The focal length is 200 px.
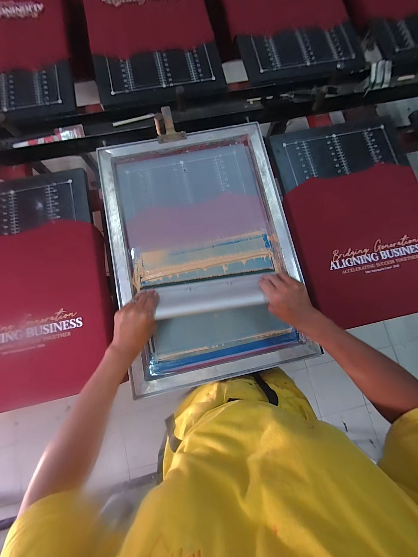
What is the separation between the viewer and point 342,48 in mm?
641

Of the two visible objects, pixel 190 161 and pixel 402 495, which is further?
pixel 190 161

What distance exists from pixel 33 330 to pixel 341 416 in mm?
1537

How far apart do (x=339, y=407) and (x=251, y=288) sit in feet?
4.000

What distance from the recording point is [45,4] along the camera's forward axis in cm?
64.4

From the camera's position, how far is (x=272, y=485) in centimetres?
20.3

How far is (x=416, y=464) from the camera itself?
0.233 metres

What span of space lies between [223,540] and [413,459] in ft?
0.788

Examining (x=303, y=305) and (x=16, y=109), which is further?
(x=16, y=109)

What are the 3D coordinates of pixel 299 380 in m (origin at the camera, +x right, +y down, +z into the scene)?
(0.567, 0.634, 1.243)

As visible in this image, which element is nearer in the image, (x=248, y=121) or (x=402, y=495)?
(x=402, y=495)

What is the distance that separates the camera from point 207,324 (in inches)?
20.05

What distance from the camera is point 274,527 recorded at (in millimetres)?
173

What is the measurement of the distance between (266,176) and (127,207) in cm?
39.4

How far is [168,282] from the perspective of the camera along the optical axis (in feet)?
1.707

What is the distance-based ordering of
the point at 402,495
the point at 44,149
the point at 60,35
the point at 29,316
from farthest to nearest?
the point at 60,35, the point at 44,149, the point at 29,316, the point at 402,495

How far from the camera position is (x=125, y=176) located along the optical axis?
1.852 ft

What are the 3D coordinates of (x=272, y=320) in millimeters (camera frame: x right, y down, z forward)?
(161, 108, 509)

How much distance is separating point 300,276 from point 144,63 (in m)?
0.805

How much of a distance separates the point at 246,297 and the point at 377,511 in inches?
12.51

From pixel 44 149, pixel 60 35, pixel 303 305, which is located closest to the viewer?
pixel 303 305

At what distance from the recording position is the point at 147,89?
2.005ft

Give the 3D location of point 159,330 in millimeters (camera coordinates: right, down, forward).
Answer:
(-126, 133, 509)
